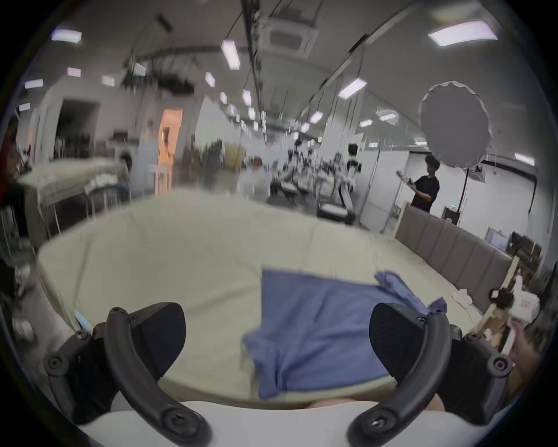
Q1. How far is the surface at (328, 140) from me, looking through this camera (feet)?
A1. 19.2

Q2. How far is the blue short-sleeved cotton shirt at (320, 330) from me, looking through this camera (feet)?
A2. 1.0

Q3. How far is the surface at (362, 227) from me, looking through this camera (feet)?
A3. 11.5

